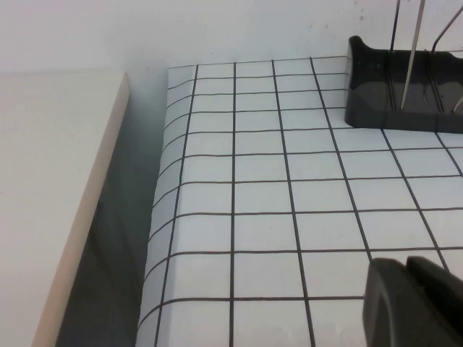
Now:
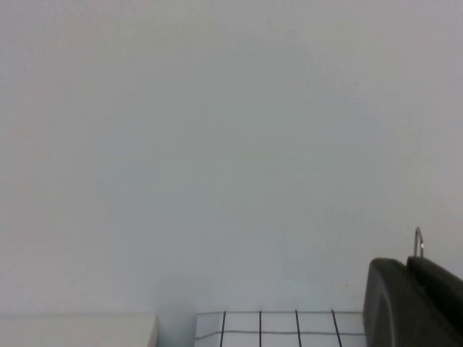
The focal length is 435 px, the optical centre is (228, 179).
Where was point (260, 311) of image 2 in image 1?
[234, 62]
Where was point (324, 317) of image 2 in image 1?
[301, 63]
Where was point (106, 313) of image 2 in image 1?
[70, 70]
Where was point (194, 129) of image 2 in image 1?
out of view
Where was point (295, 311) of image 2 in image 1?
[271, 60]
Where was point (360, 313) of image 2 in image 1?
[340, 57]
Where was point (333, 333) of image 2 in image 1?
[310, 74]
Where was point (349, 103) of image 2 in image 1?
out of view
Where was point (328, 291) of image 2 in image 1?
[307, 34]
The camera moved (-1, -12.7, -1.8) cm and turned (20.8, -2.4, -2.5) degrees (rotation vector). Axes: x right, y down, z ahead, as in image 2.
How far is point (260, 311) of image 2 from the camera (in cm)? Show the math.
Match in image 1: (234, 62)
Lens distortion: small
Without the rotation = (234, 62) rotated by (-20.8, 2.4, 2.5) degrees = (254, 223)
Disparity in y = 223 - 311 = -88 px
Pixels from centre = 223 - 179 = 44 px
Depth = (focal length · move down - pixels from centre · move ahead) / disparity = (435 · (-12.7) - 44 · (-1.8)) / (-88) = (-5524.5 - (-79.2)) / (-88) = -5445.3 / (-88) = 61.9 cm
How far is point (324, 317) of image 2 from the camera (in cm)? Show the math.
Match in image 1: (301, 63)
Lens distortion: small
Without the rotation = (301, 63) rotated by (-20.8, 2.4, 2.5) degrees = (319, 227)
Disparity in y = 227 - 317 = -90 px
Pixels from centre = 227 - 179 = 48 px
Depth = (focal length · move down - pixels from centre · move ahead) / disparity = (435 · (-12.7) - 48 · (-1.8)) / (-90) = (-5524.5 - (-86.4)) / (-90) = -5438.1 / (-90) = 60.4 cm
